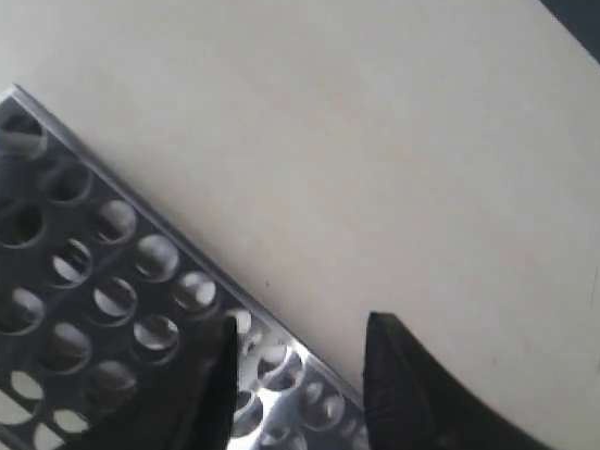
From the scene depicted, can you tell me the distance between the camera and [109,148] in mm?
319

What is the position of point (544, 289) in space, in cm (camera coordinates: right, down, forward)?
(17.1, 4.5, 37.7)

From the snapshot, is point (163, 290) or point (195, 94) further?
point (195, 94)

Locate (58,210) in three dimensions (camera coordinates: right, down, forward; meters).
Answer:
(-0.103, -0.006, 0.230)

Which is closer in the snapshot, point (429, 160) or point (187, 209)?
point (187, 209)

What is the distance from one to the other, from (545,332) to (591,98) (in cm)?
17.5

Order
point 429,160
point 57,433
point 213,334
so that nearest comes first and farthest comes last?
1. point 213,334
2. point 57,433
3. point 429,160

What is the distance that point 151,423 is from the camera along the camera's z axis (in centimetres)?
7.5

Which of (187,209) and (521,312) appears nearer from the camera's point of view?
(187,209)

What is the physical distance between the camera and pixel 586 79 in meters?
0.395

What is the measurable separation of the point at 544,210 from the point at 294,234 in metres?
0.182

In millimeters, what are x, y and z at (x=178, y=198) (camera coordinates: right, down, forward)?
(-74, -16, 326)

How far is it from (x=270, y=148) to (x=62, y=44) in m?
0.136

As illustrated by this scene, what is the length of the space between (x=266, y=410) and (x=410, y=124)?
0.212 m

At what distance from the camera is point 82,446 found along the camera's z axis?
6.9cm

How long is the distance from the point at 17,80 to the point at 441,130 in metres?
0.267

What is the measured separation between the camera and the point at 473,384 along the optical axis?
36.3cm

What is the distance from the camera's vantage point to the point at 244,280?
33.3cm

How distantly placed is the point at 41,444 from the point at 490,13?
0.376 m

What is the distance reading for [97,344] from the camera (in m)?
0.232

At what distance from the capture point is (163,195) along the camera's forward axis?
12.77 inches

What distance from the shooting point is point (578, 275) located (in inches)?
15.10

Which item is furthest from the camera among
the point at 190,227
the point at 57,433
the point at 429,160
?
the point at 429,160
